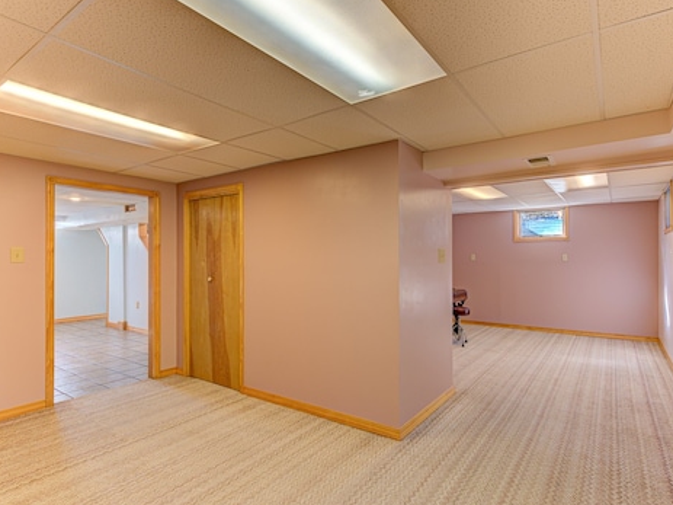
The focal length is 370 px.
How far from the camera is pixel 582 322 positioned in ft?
19.6

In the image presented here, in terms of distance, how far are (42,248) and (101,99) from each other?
2113 mm

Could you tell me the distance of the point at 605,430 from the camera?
268 centimetres

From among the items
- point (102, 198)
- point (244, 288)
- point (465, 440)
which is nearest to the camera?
point (465, 440)

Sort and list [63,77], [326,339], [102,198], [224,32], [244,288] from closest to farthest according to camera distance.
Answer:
1. [224,32]
2. [63,77]
3. [326,339]
4. [244,288]
5. [102,198]

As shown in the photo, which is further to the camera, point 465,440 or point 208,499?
point 465,440

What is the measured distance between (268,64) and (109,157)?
2336 millimetres

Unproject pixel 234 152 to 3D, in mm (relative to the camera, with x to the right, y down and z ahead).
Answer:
(-817, -822, 3165)

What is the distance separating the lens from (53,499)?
219 cm

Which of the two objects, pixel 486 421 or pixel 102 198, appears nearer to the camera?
pixel 486 421

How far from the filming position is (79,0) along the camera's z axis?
1.36m

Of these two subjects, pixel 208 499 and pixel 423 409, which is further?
pixel 423 409

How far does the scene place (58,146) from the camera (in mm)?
3085

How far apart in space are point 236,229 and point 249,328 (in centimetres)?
101

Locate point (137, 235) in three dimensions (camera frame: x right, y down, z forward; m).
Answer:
(-3.71, -0.32, 7.42)

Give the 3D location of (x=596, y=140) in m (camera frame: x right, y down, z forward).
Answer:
(1.71, -0.73, 2.31)

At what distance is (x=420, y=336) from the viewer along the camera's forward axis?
304 cm

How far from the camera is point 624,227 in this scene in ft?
18.6

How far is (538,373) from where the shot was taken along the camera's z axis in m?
4.13

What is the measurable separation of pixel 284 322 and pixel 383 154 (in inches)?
68.3

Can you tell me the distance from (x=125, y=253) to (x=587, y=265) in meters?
8.52

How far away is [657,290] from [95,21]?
7.12m

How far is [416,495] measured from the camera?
2066mm
